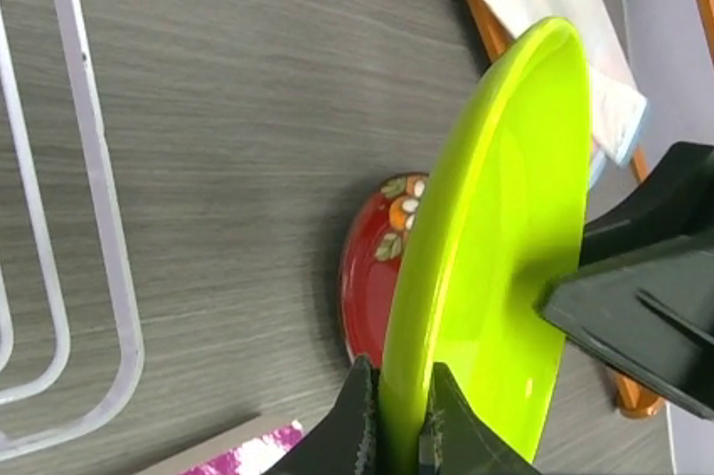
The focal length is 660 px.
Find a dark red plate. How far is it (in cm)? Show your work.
Location: (374, 248)
Edge pixels: (350, 355), (394, 176)
Span in pixels = √((394 − 350)² + (355 − 176)²) = 184 px
Actual span ≈ 10.8 cm
Distance from the camera = focal length × actual span / span in pixels = 660 × 10.8 / 184 = 38.7 cm
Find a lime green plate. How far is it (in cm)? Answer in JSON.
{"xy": [497, 223], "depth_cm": 20.4}
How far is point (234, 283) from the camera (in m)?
0.325
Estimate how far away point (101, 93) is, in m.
0.282
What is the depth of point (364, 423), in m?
0.101
